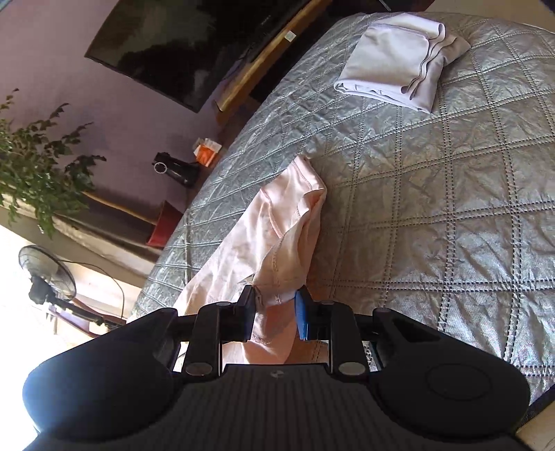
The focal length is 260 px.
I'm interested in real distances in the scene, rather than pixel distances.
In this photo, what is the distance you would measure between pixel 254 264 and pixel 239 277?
4.5 centimetres

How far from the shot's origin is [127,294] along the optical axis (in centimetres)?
133.8

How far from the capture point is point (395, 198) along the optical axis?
0.199 m

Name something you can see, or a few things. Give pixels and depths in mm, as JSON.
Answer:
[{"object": "folded light lavender garment", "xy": [395, 59], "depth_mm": 210}, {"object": "television", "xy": [187, 45], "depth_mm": 830}]

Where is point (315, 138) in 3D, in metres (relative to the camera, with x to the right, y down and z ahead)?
(0.052, -0.126, 0.328)

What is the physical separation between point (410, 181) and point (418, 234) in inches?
1.92

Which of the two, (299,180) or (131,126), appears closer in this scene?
(299,180)

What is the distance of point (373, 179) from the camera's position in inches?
8.88

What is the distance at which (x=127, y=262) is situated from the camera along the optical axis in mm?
1300

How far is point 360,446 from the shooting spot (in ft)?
0.108

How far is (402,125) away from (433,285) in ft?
0.515

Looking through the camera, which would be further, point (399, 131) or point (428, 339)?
point (399, 131)

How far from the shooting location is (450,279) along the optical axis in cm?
14.0

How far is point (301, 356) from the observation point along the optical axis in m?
0.188

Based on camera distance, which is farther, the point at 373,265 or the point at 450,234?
the point at 373,265

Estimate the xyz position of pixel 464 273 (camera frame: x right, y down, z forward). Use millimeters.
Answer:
(120, 26, 133)

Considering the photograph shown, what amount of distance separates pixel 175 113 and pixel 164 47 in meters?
0.461

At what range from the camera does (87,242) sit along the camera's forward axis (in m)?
1.163
